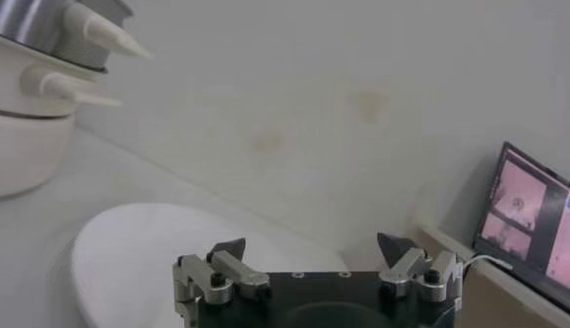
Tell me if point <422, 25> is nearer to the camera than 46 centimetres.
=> No.
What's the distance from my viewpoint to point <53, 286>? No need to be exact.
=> The range from the camera to point <53, 286> is 25 centimetres.
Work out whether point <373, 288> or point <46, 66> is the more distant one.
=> Comparing point <46, 66> and point <373, 288>, the more distant object is point <46, 66>.
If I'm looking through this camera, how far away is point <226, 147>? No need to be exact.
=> Looking through the camera, point <226, 147> is about 68 centimetres away.
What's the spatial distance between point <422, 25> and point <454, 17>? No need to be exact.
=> The real-world distance between point <422, 25> and point <454, 17> is approximately 8 centimetres.
